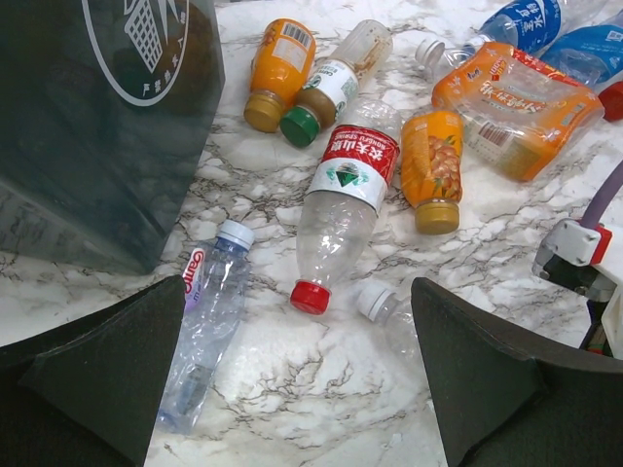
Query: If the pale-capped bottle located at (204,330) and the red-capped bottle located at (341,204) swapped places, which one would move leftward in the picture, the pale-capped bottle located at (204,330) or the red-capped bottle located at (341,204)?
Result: The red-capped bottle.
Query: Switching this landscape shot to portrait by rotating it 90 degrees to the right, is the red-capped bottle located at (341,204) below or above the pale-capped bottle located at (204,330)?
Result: Below.
